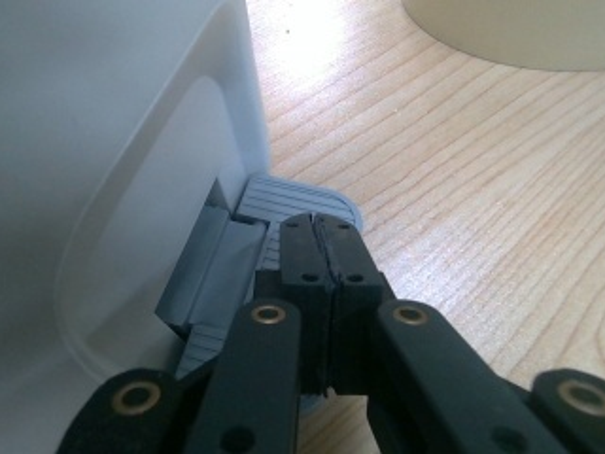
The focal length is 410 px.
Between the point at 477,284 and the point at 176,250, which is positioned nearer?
the point at 176,250

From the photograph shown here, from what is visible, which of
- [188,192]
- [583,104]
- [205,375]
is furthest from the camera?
[583,104]

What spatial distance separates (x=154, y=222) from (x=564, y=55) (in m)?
0.168

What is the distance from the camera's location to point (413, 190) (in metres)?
0.143

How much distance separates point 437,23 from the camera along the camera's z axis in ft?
0.603

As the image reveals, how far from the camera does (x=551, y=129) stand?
15.3 cm

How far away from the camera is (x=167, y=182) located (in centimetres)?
9.1

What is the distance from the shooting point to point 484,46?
6.81 inches

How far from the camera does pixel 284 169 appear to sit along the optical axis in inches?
5.97

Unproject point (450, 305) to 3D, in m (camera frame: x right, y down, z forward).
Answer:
(0.042, 0.022, 0.120)

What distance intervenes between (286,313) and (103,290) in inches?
1.53

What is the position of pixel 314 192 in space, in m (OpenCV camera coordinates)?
(0.003, -0.010, 0.121)

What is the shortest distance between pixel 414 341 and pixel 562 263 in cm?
8.4

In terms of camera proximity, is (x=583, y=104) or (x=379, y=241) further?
(x=583, y=104)

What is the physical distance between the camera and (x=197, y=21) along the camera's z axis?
2.67 inches

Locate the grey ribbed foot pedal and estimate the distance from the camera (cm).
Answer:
[295,201], 11.8 cm

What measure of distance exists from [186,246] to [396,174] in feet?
0.263

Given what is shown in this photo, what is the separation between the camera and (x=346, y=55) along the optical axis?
0.185m
